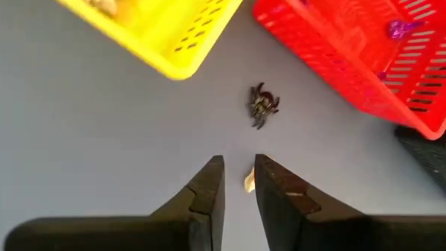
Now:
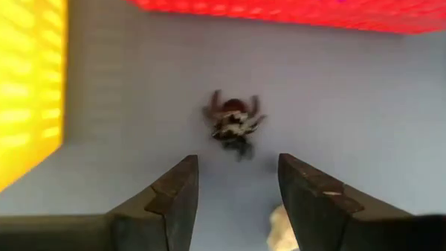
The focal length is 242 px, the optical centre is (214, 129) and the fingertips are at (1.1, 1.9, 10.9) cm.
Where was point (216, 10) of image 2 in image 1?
[297, 49]
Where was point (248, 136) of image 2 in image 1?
[267, 117]
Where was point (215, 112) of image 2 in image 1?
[257, 93]
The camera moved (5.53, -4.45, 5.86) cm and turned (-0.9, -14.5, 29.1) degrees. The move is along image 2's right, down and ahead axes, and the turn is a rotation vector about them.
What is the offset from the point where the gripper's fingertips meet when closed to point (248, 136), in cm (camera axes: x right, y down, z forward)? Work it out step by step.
In image 1: (267, 117)
Lens distortion: small
Corrected for the turn = (267, 117) rotated by (0.9, 14.5, -29.1) degrees = (319, 69)
Shift in x = 319 − 248 = 71 px
Pixels from centre = 319 − 214 = 105 px
Depth = (focal length × move right − pixels from centre × move ahead) ÷ shift = (242 × 5.53 − 105 × 5.86) ÷ 71 = (1338.26 − 615.3) ÷ 71 = 722.96 ÷ 71 = 10.2 cm
Right of the camera = (x − centre x) × depth ÷ focal length = (248 − 214) × 10.2 ÷ 242 = 1.4 cm
Down from the camera = (y − centre y) × depth ÷ focal length = (136 − 129) × 10.2 ÷ 242 = 0.3 cm
From the fingertips = (right, down, depth) − fingertips = (1.4, 0.3, 10.2) − (1.1, 1.9, 10.9) = (0.3, -1.6, -0.7) cm
Between the fingers? maybe
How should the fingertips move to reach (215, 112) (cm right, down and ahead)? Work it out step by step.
In image 1: (257, 93)
Lens distortion: small
Corrected for the turn = (257, 93) rotated by (0.9, 14.5, -29.1) degrees = (295, 53)
Shift in x = 295 − 215 = 80 px
Pixels from centre = 295 − 214 = 81 px
Depth = (focal length × move right − pixels from centre × move ahead) ÷ shift = (242 × 5.53 − 81 × 5.86) ÷ 80 = (1338.26 − 474.66) ÷ 80 = 863.6 ÷ 80 = 10.8 cm
Right of the camera = (x − centre x) × depth ÷ focal length = (215 − 214) × 10.8 ÷ 242 = 0.0 cm
Down from the camera = (y − centre y) × depth ÷ focal length = (112 − 129) × 10.8 ÷ 242 = -0.8 cm
From the fingertips = (right, down, depth) − fingertips = (0.0, -0.8, 10.8) − (1.1, 1.9, 10.9) = (-1.1, -2.7, -0.1) cm
Between the fingers? no
